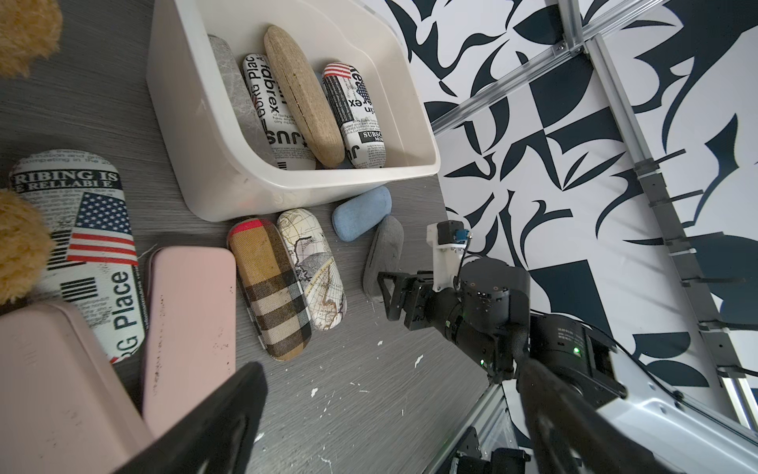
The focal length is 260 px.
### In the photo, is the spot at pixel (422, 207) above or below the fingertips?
above

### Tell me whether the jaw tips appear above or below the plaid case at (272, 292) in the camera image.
below

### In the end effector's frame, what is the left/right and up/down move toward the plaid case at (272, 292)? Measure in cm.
left: 12.6 centimetres, down: 10.4 centimetres

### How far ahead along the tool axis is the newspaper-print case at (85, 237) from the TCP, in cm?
roughly 11.5 centimetres

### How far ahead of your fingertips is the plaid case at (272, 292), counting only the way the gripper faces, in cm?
roughly 17.1 centimetres

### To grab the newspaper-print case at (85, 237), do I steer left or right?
left

